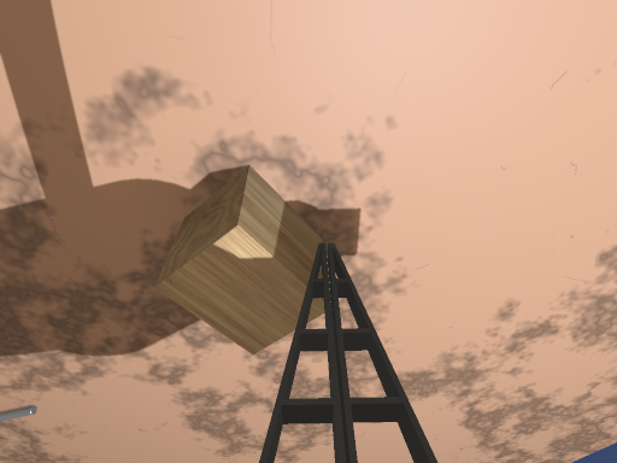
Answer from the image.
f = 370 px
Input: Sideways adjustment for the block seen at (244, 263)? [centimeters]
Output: It comes to 3.3cm left.
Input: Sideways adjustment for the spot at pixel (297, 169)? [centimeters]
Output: It comes to 1.2cm left.
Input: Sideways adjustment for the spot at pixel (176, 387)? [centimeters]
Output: It comes to 10.7cm left.
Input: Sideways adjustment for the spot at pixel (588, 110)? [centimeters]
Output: It comes to 12.5cm right.
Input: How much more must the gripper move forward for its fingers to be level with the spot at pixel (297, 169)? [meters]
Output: Roughly 0.044m.
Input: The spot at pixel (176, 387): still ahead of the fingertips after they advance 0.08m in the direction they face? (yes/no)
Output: No.
